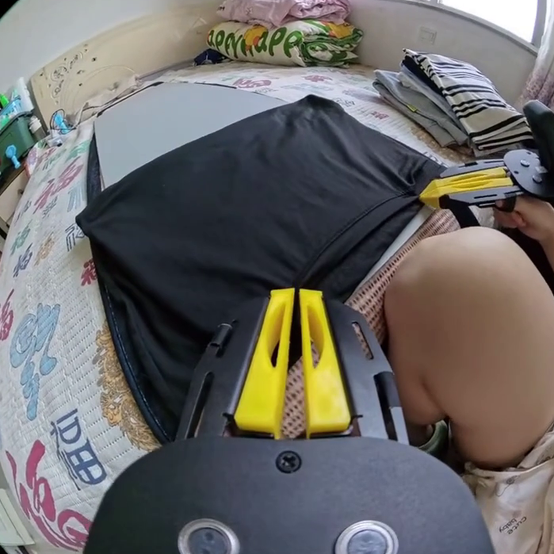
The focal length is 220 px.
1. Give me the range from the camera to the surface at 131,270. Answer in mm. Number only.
257
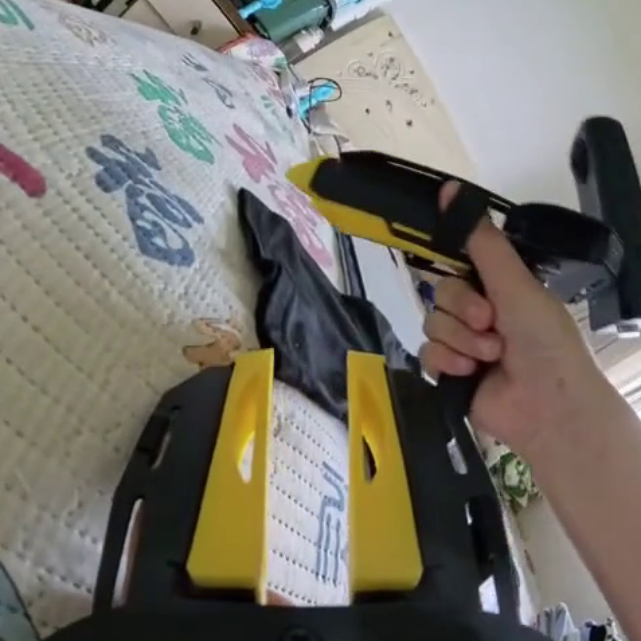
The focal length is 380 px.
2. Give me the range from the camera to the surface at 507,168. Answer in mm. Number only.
2161
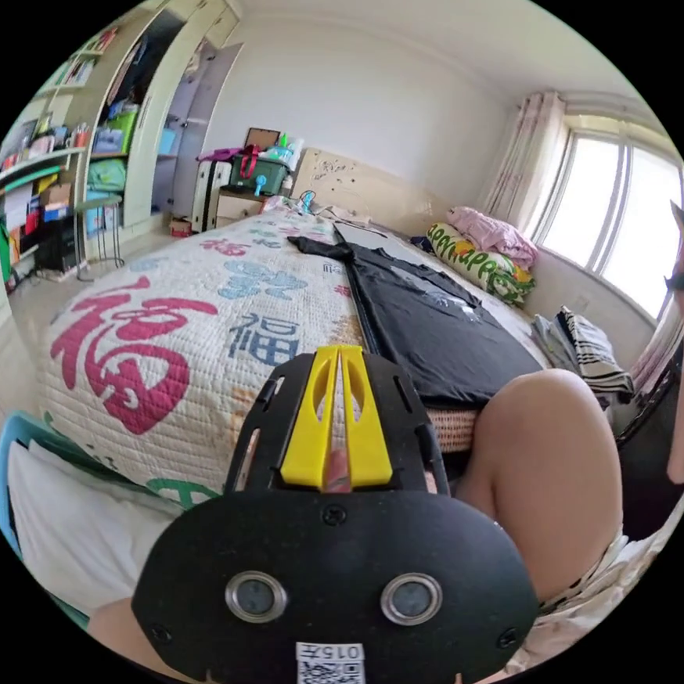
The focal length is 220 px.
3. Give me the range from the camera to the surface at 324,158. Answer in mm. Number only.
1960
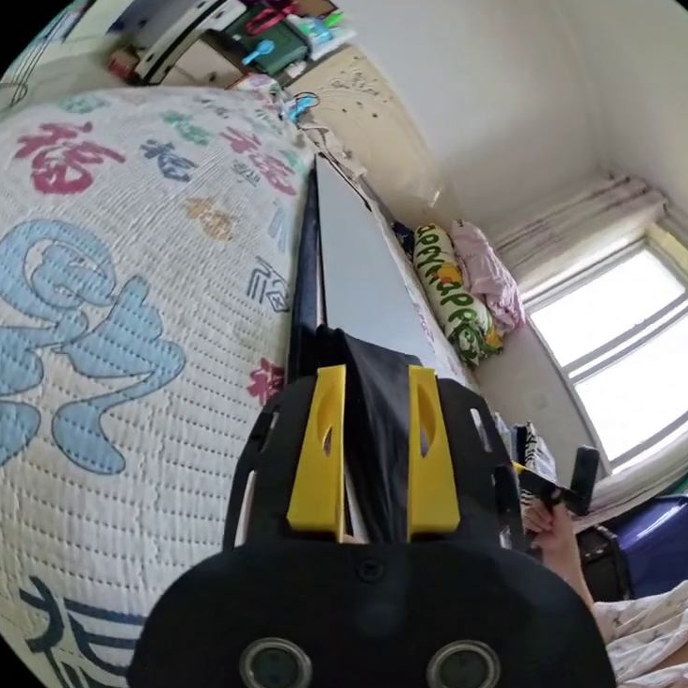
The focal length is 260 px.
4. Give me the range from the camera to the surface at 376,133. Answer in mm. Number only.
1789
